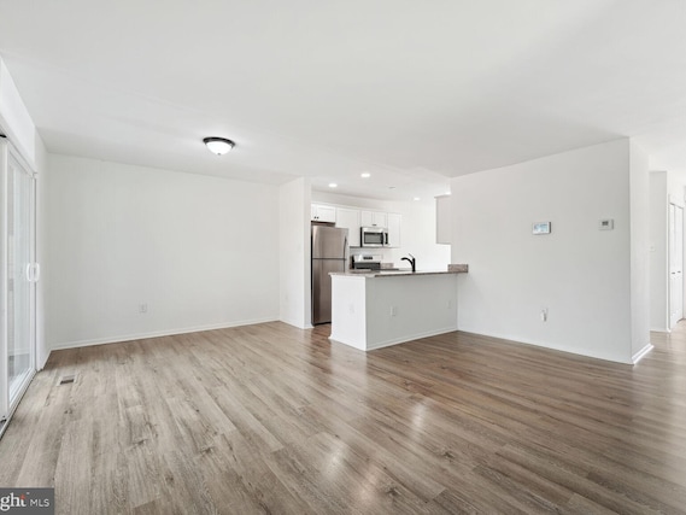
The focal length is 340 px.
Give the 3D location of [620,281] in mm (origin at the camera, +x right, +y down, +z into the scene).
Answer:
(3070, 265, 3579)

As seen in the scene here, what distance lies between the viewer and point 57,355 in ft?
13.9

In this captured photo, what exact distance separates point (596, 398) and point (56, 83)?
493 cm

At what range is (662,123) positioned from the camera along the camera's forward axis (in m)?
3.12

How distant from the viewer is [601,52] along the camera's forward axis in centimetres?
207

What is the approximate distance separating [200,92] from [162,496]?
272 centimetres

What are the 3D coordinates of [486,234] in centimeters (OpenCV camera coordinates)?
(216, -34, 493)

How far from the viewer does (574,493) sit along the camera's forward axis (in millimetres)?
1591

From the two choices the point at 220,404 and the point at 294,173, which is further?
the point at 294,173

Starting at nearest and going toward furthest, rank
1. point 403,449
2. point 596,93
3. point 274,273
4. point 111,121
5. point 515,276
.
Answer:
point 403,449
point 596,93
point 111,121
point 515,276
point 274,273

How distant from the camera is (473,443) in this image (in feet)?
6.76

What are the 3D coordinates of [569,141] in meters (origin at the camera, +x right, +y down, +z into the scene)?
(2.55, -1.30, 3.66)

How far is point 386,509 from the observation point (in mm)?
1540

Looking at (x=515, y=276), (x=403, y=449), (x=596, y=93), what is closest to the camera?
(x=403, y=449)

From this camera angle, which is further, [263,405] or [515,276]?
[515,276]

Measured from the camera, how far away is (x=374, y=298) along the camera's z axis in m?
4.33

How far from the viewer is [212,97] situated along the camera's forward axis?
2.83 meters

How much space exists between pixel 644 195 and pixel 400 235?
4.66 m

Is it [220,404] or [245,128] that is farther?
[245,128]

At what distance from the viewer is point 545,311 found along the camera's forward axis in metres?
4.24

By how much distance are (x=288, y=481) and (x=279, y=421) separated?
2.21 feet

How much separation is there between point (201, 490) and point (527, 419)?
83.4 inches

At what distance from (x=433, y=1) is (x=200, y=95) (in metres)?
1.96
